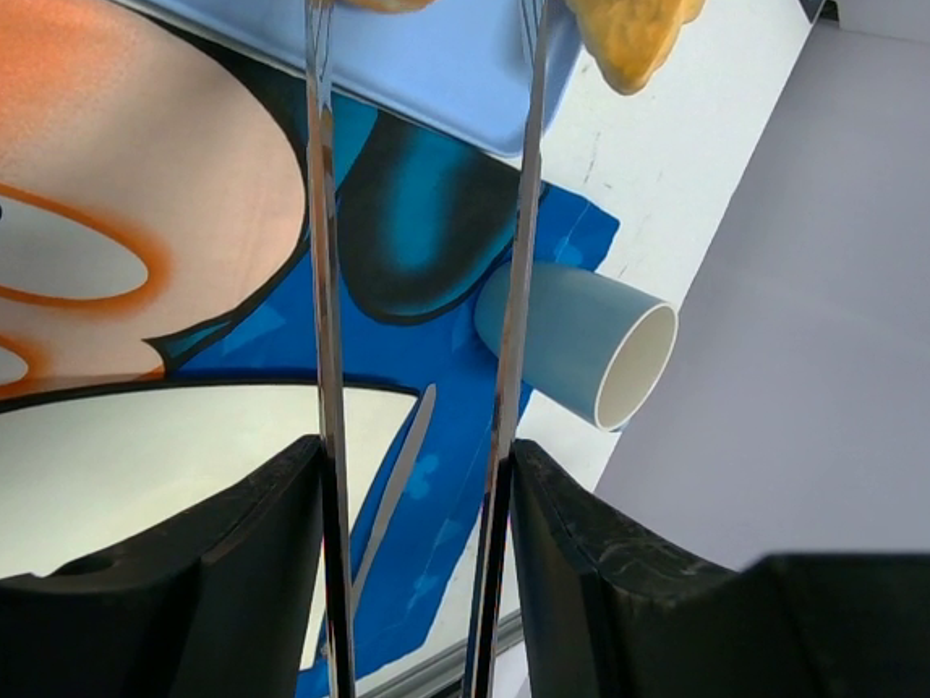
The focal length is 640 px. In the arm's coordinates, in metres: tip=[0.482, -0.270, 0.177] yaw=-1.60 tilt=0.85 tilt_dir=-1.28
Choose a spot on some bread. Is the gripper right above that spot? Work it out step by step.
Bread: at (631, 25)
Spot straight below the gripper: (129, 257)
Error right in the picture ≈ 0.212 m
Error up in the picture ≈ 0.059 m
Picture right, in the arm's axes = (cos(yaw), sin(yaw)) = (cos(-1.60), sin(-1.60)) = (-0.029, -1.000)
Picture up, in the arm's axes = (-sin(yaw), cos(yaw)) = (1.000, -0.029)
Move = error right · picture right + error up · picture up = 0.212 · (-0.029, -1.000) + 0.059 · (1.000, -0.029) = (0.053, -0.214) m
Goal = tip + move = (0.482, -0.270) + (0.053, -0.214) = (0.535, -0.484) m
Distance to move = √(0.053² + (-0.214)²) = 0.220 m
Lined up (within 0.02 m)? 0.220 ≥ 0.02, so no
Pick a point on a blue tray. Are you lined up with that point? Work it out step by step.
Blue tray: at (446, 65)
Spot straight below the gripper: (129, 257)
Error right in the picture ≈ 0.162 m
Error up in the picture ≈ 0.042 m
Picture right, in the arm's axes = (cos(yaw), sin(yaw)) = (cos(-1.60), sin(-1.60)) = (-0.029, -1.000)
Picture up, in the arm's axes = (-sin(yaw), cos(yaw)) = (1.000, -0.029)
Move = error right · picture right + error up · picture up = 0.162 · (-0.029, -1.000) + 0.042 · (1.000, -0.029) = (0.037, -0.163) m
Goal = tip + move = (0.482, -0.270) + (0.037, -0.163) = (0.519, -0.433) m
Distance to move = √(0.037² + (-0.163)²) = 0.167 m
Lined up (within 0.02 m)? 0.167 ≥ 0.02, so no
